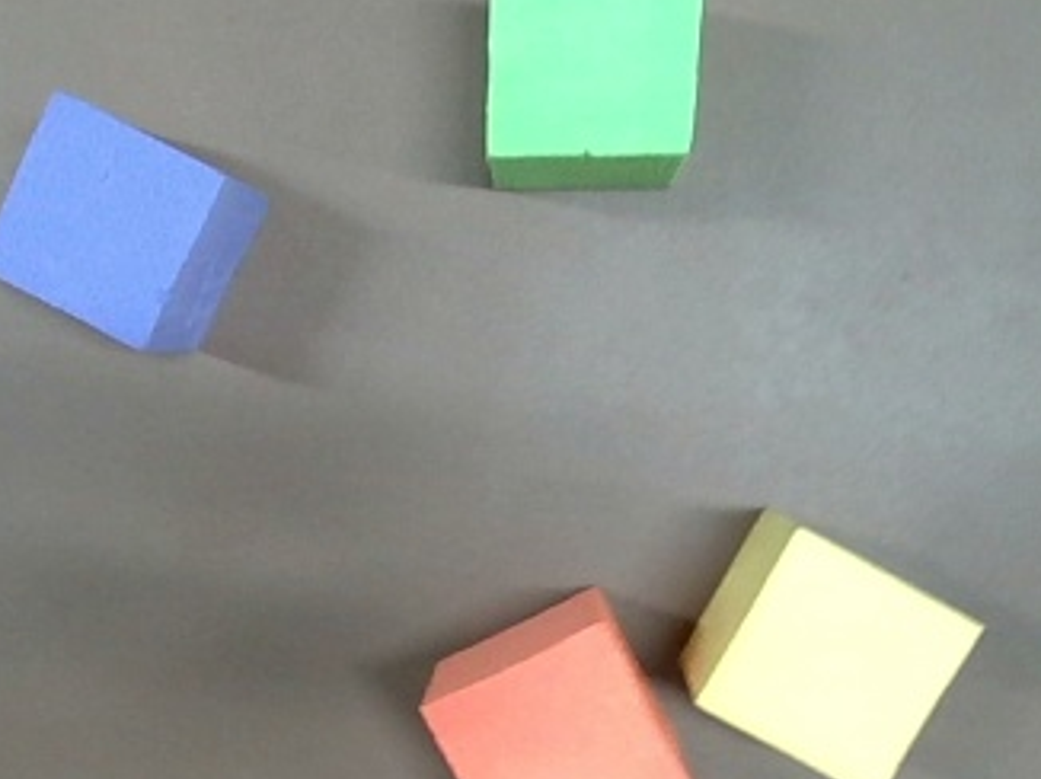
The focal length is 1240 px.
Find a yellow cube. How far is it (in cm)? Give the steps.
Position in the image: (815, 652)
Edges: (774, 745), (873, 566)
Apparent size = √((873 - 774)² + (745 - 566)²) = 205 px
Physical size ≈ 6.0 cm
Distance from the camera = focal length × physical size / apparent size = 1240 × 6.0 / 205 = 36.3 cm
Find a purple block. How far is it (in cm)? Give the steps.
Position in the image: (119, 231)
Edges: (78, 317), (165, 143)
Apparent size = √((165 - 78)² + (317 - 143)²) = 195 px
Physical size ≈ 5.8 cm
Distance from the camera = focal length × physical size / apparent size = 1240 × 5.8 / 195 = 36.9 cm
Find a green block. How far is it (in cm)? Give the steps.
Position in the image: (595, 30)
Edges: (490, 67), (697, 67)
Apparent size = 697 - 490 = 207 px
Physical size ≈ 5.8 cm
Distance from the camera = focal length × physical size / apparent size = 1240 × 5.8 / 207 = 34.7 cm
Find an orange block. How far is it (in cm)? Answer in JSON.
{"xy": [554, 732], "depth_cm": 37.2}
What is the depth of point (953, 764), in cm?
41.5
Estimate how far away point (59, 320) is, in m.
0.434
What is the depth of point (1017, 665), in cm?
41.0
